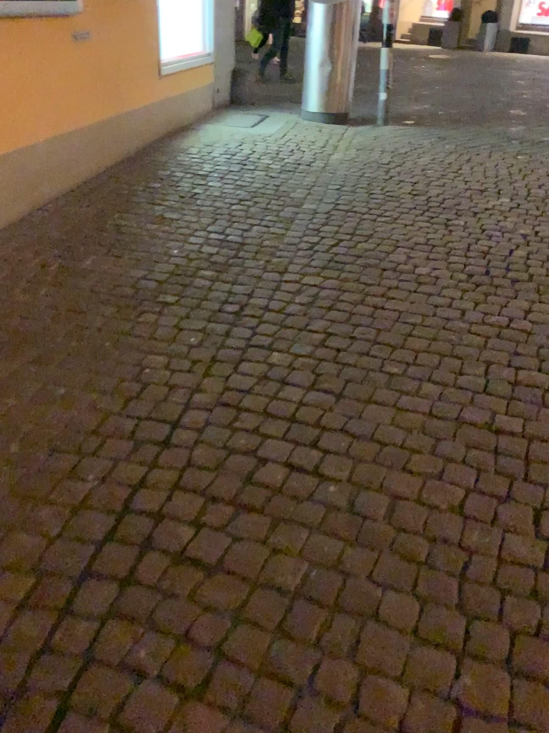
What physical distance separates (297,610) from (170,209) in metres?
3.07

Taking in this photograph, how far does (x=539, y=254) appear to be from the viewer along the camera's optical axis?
11.8 feet

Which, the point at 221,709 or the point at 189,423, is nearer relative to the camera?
the point at 221,709

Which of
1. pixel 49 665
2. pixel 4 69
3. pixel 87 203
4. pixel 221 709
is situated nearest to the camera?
pixel 221 709

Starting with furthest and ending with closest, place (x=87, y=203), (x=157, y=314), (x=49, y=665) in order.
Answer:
(x=87, y=203) > (x=157, y=314) > (x=49, y=665)

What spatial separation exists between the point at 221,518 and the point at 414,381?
0.96 metres

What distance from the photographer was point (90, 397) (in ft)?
7.59

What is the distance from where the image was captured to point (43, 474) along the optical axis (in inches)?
77.1

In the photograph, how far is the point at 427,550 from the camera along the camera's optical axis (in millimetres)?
1710

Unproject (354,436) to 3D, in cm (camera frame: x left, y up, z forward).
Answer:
(-26, -22, 215)

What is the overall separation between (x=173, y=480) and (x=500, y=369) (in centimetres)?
130

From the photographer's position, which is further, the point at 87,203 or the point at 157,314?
the point at 87,203

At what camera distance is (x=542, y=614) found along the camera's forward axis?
5.05 ft

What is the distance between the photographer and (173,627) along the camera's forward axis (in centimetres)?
151

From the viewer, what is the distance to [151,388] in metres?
2.38

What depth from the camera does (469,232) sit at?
3.94 metres

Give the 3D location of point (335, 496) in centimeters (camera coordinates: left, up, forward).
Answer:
(-17, -36, 189)

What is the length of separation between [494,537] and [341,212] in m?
2.87

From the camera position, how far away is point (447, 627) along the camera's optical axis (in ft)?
4.93

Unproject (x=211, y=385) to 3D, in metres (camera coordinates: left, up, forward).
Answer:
(0.23, -0.07, 2.42)

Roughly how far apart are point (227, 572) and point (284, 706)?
0.38 m

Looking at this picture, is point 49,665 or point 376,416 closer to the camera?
point 49,665

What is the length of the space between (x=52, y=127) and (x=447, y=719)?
149 inches
